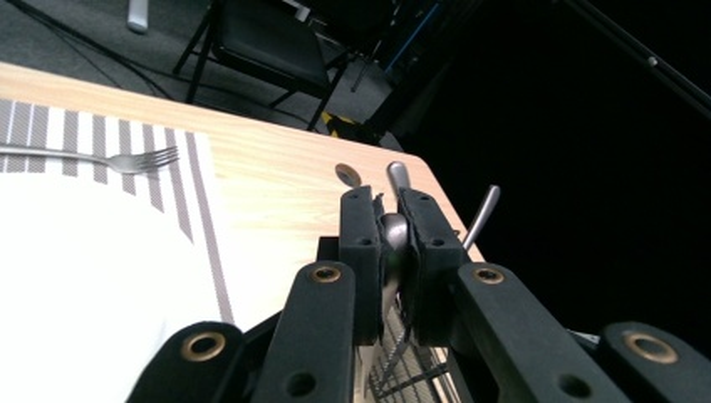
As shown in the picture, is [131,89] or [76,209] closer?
[76,209]

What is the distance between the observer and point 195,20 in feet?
5.786

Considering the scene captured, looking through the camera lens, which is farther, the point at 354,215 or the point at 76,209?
the point at 76,209

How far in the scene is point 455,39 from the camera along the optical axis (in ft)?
5.049

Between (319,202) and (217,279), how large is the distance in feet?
0.610

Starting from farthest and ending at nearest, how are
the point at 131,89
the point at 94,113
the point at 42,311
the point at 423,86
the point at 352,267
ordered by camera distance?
the point at 423,86
the point at 131,89
the point at 94,113
the point at 42,311
the point at 352,267

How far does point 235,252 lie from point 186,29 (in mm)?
1701

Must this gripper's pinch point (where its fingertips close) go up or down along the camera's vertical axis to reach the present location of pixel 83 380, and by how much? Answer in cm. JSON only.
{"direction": "down", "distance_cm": 11.0}

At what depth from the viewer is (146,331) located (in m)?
0.267

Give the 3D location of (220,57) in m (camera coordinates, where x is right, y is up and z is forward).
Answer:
(-0.386, 0.410, 1.034)

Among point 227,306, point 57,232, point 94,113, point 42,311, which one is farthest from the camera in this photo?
point 94,113

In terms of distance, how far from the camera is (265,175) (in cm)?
46.3

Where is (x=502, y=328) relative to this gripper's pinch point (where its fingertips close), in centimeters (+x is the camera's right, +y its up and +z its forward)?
(1.4, -1.3, -5.6)

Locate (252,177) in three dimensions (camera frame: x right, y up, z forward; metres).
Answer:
(-0.127, 0.030, 0.448)

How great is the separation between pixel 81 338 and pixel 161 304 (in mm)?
52

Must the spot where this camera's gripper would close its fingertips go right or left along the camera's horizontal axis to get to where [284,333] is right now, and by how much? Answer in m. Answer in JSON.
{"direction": "left", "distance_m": 0.021}

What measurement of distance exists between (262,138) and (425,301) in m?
0.461

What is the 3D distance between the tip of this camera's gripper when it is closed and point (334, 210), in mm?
388

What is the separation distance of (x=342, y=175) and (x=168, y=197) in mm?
263

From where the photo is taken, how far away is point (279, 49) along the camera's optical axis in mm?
1137

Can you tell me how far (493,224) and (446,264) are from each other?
134.5cm

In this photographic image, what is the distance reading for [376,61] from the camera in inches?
101.69

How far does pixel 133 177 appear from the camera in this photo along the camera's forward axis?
35.5cm

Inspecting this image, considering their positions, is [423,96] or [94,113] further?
[423,96]

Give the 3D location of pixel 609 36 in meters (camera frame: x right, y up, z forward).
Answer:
(0.720, 0.470, 1.024)

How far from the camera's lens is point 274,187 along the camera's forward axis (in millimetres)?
460

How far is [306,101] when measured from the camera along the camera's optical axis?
6.055 feet
